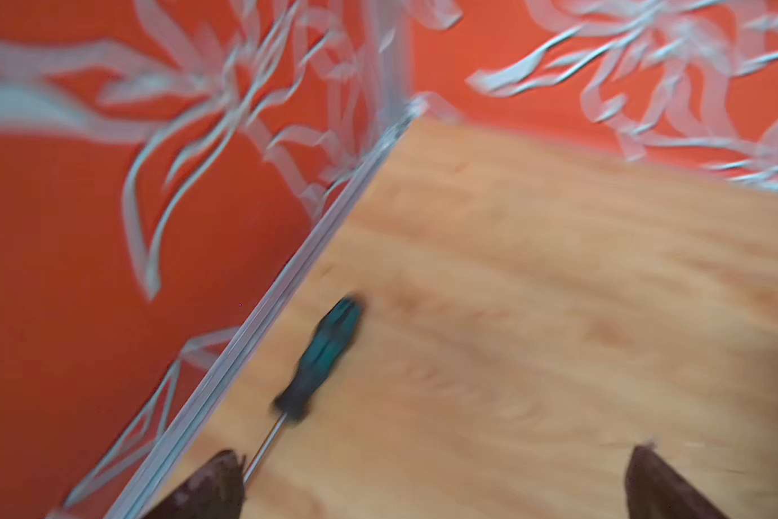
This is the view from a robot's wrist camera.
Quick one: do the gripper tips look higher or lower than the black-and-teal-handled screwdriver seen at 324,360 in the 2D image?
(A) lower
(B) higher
A
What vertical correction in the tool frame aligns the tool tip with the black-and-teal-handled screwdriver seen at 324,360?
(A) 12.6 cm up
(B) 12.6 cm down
B
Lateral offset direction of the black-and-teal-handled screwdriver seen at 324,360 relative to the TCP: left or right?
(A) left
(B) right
A
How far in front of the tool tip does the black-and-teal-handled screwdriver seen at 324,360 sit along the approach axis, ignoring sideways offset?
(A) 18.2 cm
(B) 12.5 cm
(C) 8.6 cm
A
